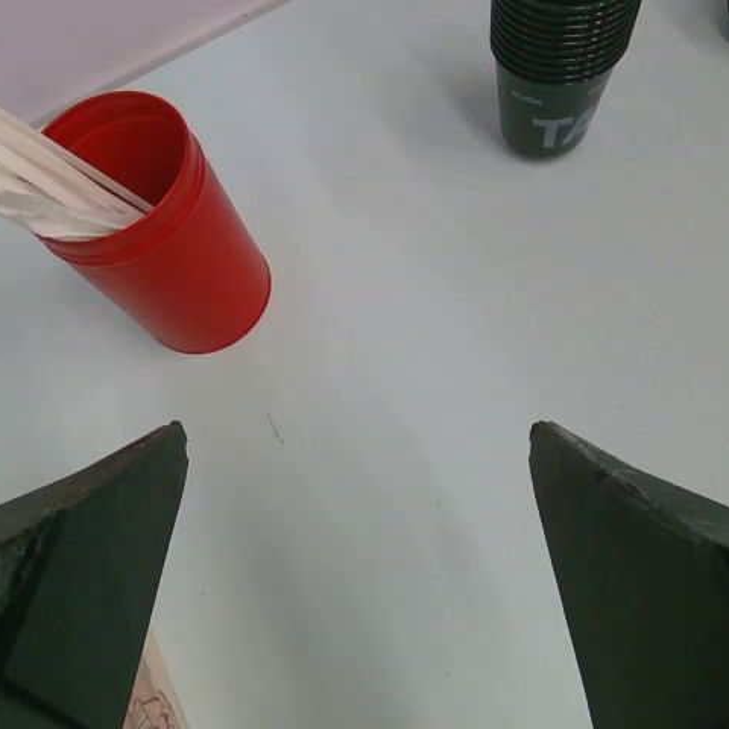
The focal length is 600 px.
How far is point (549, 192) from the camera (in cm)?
45.6
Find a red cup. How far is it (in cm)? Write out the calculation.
Pixel: (186, 272)
Edge pixels: (71, 107), (211, 351)
Apparent span = √((211 − 71)² + (351 − 107)²) = 281 px
True span ≈ 18.0 cm
Distance = focal length × true span ÷ apparent span = 600 × 18.0 ÷ 281 = 38.4 cm
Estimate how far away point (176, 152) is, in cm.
37.8
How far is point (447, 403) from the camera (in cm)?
41.0
